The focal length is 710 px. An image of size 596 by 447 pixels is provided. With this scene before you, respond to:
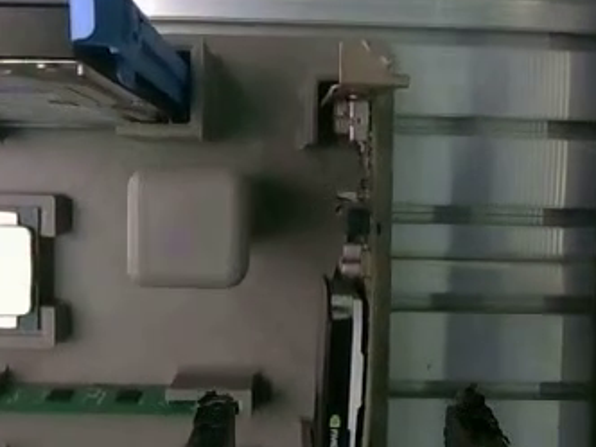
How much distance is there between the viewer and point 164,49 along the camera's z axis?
0.225 meters

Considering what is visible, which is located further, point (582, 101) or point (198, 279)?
point (582, 101)

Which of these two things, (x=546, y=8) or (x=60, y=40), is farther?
(x=546, y=8)

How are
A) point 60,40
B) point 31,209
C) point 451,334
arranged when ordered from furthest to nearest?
point 451,334
point 31,209
point 60,40

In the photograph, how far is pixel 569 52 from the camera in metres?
0.311

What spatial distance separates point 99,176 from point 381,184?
13.2cm

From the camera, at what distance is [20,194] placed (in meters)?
0.301

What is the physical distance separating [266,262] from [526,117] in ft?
0.435

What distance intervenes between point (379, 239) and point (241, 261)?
90 mm

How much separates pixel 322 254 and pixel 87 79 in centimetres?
15.7

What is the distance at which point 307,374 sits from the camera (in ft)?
1.029

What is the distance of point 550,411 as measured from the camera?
12.59 inches

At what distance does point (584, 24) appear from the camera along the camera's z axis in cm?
31.0

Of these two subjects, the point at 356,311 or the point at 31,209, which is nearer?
the point at 356,311

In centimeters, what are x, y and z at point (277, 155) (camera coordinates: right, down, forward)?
(-0.9, -3.0, 30.8)

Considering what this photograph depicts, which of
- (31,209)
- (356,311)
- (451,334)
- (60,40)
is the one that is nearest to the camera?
(60,40)

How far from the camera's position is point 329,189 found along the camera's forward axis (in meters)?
0.309

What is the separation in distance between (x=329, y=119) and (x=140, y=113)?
76 millimetres

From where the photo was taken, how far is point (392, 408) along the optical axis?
32.0cm

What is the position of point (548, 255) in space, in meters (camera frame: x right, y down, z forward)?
(0.113, 0.014, 0.316)

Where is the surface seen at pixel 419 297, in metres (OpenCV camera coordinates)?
(0.054, 0.033, 0.318)

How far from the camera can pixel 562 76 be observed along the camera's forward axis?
311 millimetres

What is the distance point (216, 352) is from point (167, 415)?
0.119 feet
